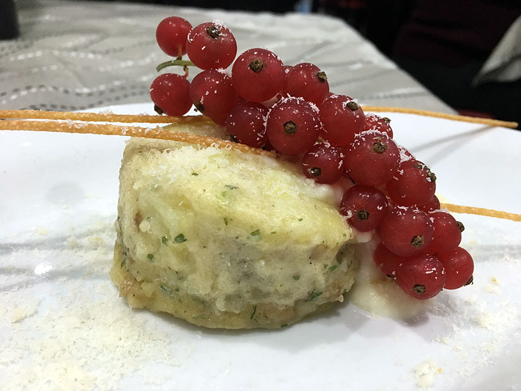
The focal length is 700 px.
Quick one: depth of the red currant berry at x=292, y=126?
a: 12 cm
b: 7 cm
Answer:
a
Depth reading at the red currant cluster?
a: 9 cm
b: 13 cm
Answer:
b
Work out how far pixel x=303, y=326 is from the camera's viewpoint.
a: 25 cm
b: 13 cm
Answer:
b
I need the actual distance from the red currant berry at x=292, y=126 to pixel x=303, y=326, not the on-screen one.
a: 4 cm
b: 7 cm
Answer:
a
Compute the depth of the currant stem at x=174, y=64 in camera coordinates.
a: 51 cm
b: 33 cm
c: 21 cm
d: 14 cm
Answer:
d
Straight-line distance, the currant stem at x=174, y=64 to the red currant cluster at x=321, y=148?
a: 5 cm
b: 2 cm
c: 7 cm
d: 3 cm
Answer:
d
